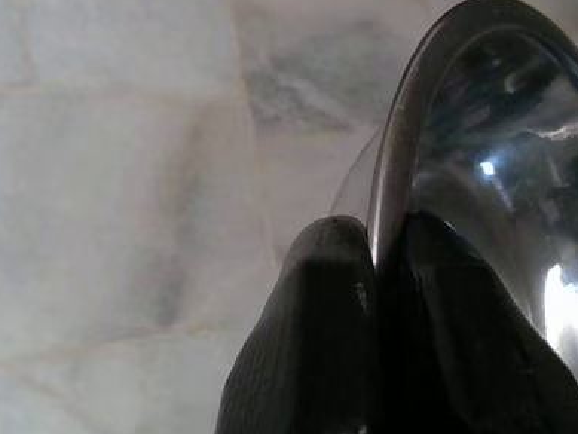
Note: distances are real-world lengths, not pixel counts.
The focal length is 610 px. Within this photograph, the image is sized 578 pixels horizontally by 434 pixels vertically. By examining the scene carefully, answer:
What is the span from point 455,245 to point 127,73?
2.182ft

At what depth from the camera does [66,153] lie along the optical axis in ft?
2.178

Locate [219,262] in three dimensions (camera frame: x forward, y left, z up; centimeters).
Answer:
(66.9, 7.6, -5.0)

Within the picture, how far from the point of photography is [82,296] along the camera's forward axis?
0.641 m

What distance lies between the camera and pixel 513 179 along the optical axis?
18.9cm

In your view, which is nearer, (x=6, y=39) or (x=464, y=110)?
(x=464, y=110)

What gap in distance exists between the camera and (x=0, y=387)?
614mm

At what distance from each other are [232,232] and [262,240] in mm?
34

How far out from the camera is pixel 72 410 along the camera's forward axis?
24.40 inches

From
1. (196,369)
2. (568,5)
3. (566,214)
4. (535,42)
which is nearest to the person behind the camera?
(535,42)

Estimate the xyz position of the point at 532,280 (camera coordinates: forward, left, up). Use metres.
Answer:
(0.195, -0.081, -0.021)

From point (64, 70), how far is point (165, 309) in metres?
0.288

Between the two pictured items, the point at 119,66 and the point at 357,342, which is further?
the point at 119,66

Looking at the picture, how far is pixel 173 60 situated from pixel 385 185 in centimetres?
65.6

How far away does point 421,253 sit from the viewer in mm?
77

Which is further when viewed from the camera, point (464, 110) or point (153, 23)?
point (153, 23)

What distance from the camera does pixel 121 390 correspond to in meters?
0.630

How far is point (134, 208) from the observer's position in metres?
0.665

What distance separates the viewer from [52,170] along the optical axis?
659 mm

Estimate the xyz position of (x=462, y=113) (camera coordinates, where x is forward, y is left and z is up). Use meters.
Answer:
(0.168, -0.050, 0.029)

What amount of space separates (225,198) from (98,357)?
211mm

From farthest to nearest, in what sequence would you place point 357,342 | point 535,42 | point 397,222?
1. point 535,42
2. point 397,222
3. point 357,342

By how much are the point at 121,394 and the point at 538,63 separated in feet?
1.866
